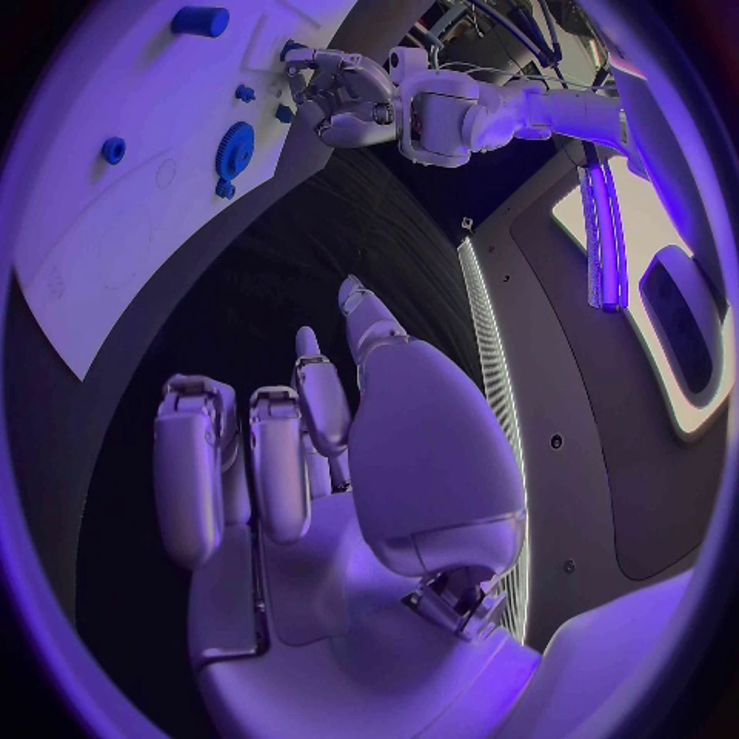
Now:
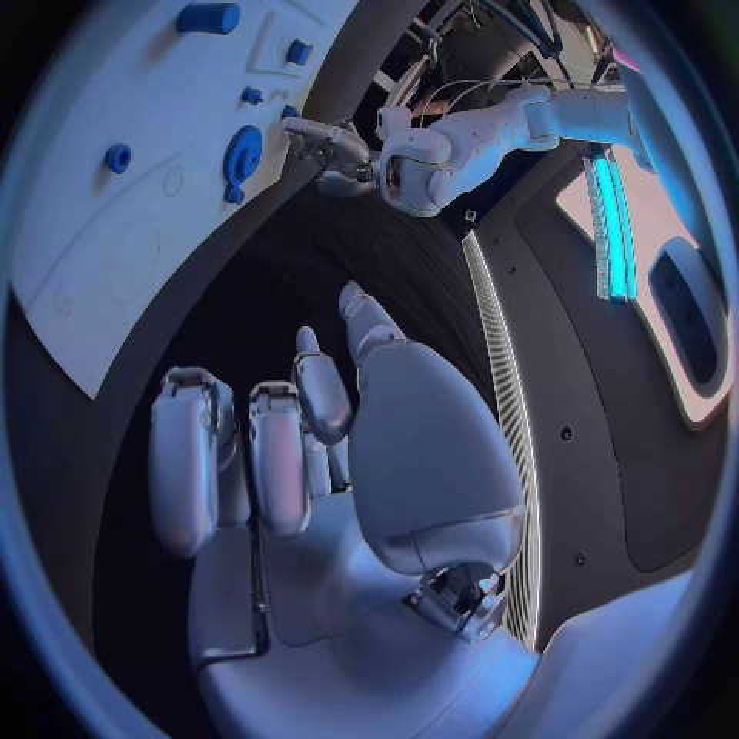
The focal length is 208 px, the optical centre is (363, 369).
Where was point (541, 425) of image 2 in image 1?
[531, 433]
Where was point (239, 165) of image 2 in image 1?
[231, 161]
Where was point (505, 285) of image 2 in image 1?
[499, 293]
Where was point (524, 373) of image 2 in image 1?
[515, 381]
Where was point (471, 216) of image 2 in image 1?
[468, 223]
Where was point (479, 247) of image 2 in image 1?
[474, 254]
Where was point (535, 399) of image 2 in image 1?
[525, 407]
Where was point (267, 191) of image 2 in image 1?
[259, 188]
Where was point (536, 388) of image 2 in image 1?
[528, 396]
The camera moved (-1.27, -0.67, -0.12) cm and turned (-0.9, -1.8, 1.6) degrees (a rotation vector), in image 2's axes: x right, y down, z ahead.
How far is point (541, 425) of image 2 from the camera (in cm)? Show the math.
In image 1: (531, 433)
Lens distortion: too large to triangulate
Depth ~ 108.1 cm
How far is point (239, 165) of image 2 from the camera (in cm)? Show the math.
In image 1: (231, 161)
Lens distortion: too large to triangulate
Depth ~ 16.7 cm
